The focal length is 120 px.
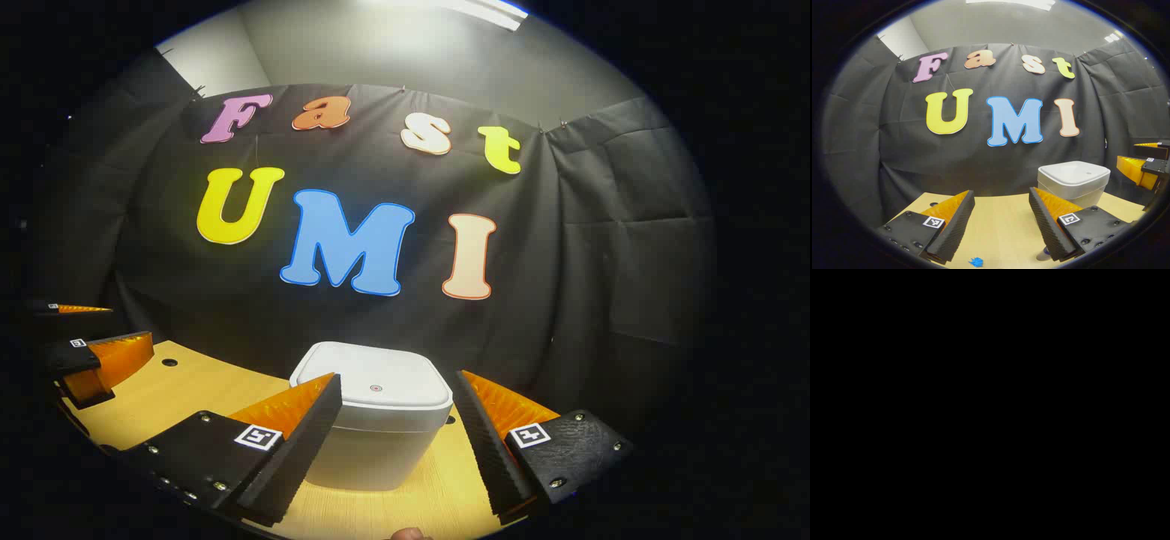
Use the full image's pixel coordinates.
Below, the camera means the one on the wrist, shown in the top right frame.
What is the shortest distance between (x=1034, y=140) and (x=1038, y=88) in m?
0.427

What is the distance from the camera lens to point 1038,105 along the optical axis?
29.09 inches

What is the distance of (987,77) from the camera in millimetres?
765

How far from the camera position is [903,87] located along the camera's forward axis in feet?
2.550

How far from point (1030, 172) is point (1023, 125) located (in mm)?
345

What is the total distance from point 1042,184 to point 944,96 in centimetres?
81.1

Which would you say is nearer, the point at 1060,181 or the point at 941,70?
the point at 1060,181

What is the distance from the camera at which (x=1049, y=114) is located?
736 millimetres

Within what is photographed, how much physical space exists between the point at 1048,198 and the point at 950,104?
79.5 centimetres

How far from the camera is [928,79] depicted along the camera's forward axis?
0.779 meters

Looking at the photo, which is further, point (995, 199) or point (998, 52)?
point (998, 52)

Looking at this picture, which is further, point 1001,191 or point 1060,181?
point 1001,191

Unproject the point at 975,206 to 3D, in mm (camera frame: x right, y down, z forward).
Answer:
(-93, 461, 562)

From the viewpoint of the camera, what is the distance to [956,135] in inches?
28.69

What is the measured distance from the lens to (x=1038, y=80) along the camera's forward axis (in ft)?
2.486

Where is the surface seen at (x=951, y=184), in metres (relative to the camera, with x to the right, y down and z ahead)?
(-0.268, 0.377, 0.703)

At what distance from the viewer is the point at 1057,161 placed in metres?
0.707
